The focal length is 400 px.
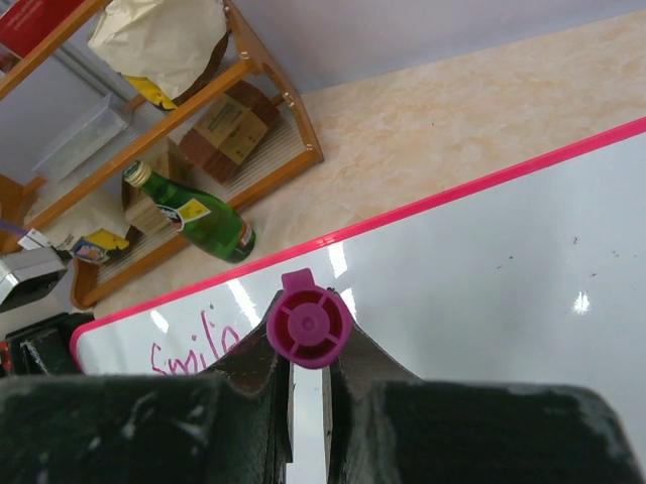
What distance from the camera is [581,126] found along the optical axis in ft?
1.29

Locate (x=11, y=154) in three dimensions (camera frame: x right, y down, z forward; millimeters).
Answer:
(-539, -157, 677)

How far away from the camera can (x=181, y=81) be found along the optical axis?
18.89 inches

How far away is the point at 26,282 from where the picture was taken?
0.894 ft

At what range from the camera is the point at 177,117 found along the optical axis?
49.8cm

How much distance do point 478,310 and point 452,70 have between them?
43.2 centimetres

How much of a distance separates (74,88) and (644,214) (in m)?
0.92

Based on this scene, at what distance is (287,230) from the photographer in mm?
536

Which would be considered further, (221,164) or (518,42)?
(221,164)

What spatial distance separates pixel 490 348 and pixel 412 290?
4.6cm

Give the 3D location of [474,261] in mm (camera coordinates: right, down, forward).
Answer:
(72, 8, 188)

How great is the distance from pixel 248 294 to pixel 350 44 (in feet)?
1.59

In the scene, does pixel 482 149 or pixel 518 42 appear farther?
pixel 518 42

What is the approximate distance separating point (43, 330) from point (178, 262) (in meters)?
0.34

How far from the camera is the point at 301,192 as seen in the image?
0.56 meters

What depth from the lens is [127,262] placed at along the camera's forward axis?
0.67m

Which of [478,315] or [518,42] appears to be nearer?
[478,315]

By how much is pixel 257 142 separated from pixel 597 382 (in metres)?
0.54

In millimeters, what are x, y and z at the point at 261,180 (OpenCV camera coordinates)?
(-89, -94, 577)

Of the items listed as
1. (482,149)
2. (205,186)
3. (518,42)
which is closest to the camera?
(482,149)

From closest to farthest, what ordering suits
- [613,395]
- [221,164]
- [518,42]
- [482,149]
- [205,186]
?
[613,395], [482,149], [518,42], [221,164], [205,186]

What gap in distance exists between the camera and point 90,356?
0.29 metres

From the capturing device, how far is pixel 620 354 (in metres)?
0.17
